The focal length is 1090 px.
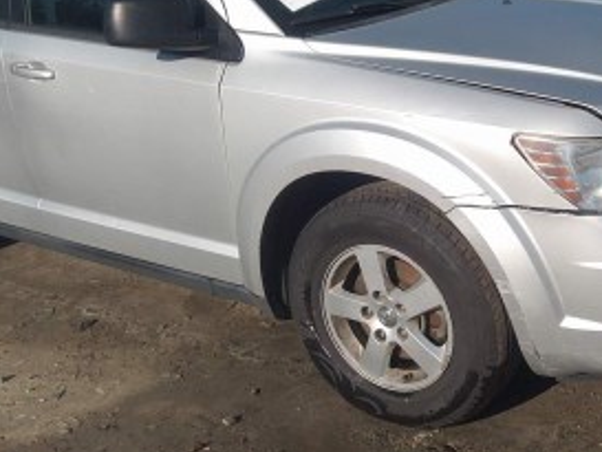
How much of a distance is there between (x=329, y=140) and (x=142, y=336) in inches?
60.6

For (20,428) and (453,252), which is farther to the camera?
(20,428)

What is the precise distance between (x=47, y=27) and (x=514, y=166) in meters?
1.96

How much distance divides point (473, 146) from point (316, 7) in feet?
2.82

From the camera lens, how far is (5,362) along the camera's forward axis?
14.1 feet

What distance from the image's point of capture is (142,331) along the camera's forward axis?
4.39m

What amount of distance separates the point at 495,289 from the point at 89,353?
1.88 metres

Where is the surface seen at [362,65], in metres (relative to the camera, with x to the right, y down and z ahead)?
(0.18, -0.47, 3.19)

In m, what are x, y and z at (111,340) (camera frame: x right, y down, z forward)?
(-0.74, 0.45, 4.35)

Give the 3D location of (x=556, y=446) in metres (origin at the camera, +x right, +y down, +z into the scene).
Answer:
(0.76, 0.66, 3.24)

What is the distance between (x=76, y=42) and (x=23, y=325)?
4.38 feet

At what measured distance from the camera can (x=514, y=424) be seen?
3.38 meters

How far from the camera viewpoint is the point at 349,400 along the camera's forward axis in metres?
3.46

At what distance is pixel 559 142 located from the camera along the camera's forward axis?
2.81m

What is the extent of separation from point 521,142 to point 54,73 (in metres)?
1.84

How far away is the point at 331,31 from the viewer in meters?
3.37

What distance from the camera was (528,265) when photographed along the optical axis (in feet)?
9.48

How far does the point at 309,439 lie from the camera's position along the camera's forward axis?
346 cm

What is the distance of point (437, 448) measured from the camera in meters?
3.31
